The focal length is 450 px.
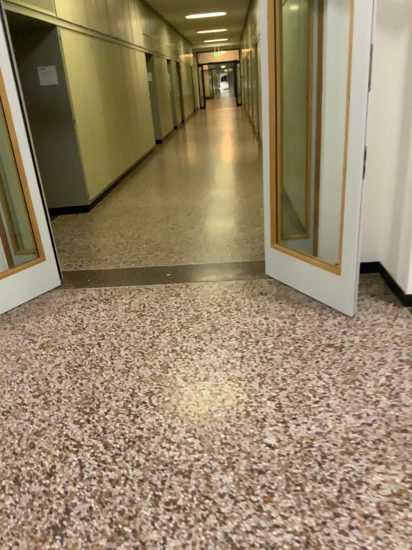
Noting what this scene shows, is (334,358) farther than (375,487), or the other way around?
(334,358)

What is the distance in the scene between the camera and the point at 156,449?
2021 millimetres

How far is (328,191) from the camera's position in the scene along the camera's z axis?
3.39m

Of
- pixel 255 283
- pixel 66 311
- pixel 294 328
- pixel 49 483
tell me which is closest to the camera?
pixel 49 483

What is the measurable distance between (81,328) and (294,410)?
5.21 ft

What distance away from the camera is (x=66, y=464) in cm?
197

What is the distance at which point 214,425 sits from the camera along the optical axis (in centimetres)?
213

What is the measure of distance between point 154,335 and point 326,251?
1.45 metres

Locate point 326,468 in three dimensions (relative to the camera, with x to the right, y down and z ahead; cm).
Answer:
(49, 81, 184)

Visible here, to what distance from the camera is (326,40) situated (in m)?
3.05

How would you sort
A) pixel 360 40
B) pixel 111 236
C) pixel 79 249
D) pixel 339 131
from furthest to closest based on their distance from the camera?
1. pixel 111 236
2. pixel 79 249
3. pixel 339 131
4. pixel 360 40

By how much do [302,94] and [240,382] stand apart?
6.93 ft

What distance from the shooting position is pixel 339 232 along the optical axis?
279 centimetres

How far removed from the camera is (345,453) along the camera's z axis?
1906 mm

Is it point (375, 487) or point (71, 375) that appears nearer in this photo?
point (375, 487)

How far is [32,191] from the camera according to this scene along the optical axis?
3609mm

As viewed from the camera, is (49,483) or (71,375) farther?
(71,375)

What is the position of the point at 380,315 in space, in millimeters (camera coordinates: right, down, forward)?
(1138, 305, 2953)

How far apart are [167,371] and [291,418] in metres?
0.77

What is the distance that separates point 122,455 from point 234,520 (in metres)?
0.59

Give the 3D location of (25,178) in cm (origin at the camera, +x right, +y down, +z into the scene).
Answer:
(-140, -71, 355)

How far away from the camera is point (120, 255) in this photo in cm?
436

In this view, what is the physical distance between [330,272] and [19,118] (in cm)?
251
